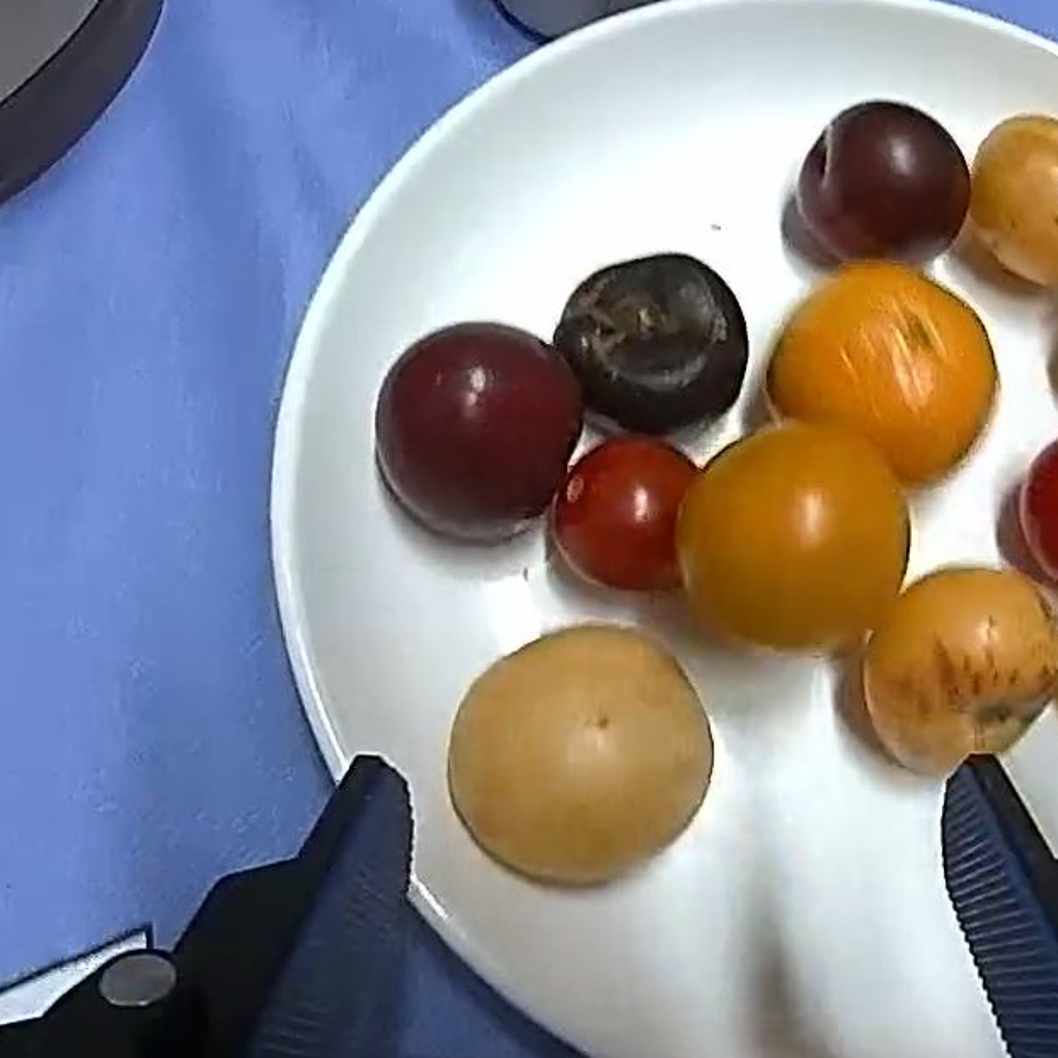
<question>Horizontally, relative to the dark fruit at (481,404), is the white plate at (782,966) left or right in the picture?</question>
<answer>right</answer>
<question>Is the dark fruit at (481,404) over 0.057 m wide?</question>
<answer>no</answer>
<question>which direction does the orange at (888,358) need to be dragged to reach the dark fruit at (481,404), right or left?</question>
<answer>left</answer>
